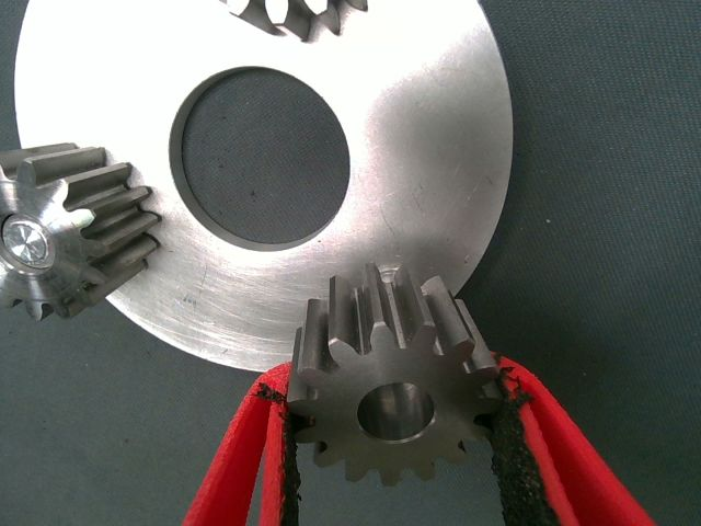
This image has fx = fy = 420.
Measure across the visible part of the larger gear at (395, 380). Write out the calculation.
Physical span ~ 4.4 cm
Edges: (383, 482), (409, 278)
Span in pixels = sqrt((409 - 383)**2 + (482 - 278)**2) = 206 px
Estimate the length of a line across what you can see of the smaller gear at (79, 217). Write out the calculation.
Physical span ~ 4.2 cm
Edges: (79, 148), (79, 311)
Span in pixels = 311 - 148 = 163 px
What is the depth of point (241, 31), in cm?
10.4
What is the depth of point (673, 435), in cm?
15.6
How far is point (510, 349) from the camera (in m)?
0.145
